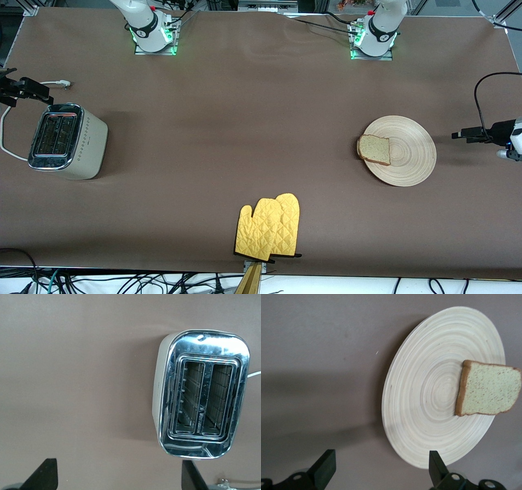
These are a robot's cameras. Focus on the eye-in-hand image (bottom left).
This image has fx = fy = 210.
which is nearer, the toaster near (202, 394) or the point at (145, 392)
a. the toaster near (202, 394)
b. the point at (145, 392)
a.
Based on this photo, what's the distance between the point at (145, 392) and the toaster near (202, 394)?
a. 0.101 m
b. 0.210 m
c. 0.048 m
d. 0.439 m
b.
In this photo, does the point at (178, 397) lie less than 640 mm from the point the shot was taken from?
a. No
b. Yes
b.
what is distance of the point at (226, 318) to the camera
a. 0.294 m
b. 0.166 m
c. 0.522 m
c.
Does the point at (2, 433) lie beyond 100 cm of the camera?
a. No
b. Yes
a.
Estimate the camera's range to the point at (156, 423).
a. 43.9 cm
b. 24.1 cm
a.
